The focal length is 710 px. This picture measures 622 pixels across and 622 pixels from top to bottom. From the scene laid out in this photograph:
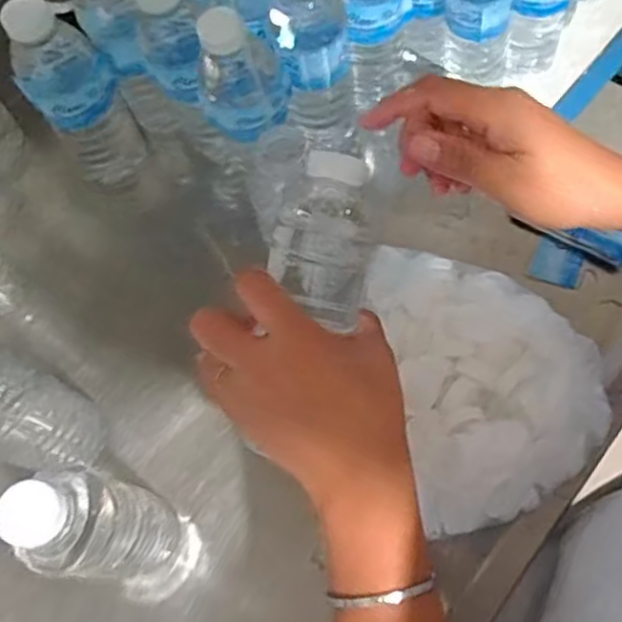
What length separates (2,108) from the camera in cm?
64.0

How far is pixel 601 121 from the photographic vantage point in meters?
1.61

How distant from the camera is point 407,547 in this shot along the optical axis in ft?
1.14

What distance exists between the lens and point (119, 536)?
50.2 centimetres

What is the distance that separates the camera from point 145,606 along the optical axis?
50.0cm

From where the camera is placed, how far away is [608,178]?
0.35m

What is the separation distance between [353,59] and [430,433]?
12.19 inches

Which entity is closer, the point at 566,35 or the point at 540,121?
the point at 540,121

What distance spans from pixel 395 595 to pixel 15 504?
189 millimetres

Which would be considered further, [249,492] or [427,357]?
[249,492]

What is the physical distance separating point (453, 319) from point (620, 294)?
14.8 centimetres

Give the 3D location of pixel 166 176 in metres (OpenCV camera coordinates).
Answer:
(-0.130, -0.124, 0.672)

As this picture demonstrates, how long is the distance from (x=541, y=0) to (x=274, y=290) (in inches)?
15.49

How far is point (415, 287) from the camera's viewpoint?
19.95 inches

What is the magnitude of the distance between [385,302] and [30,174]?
14.87 inches

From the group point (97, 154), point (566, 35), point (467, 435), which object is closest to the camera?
point (467, 435)

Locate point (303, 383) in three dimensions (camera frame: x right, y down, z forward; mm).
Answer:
(-3, 36, 360)

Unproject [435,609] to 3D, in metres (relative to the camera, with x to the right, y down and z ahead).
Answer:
(0.061, 0.145, 0.342)

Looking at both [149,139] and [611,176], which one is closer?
[611,176]

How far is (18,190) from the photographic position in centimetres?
68.4

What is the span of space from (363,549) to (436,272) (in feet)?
0.76

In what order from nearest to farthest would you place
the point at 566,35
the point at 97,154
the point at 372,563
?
the point at 372,563
the point at 97,154
the point at 566,35

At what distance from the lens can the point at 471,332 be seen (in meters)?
0.47
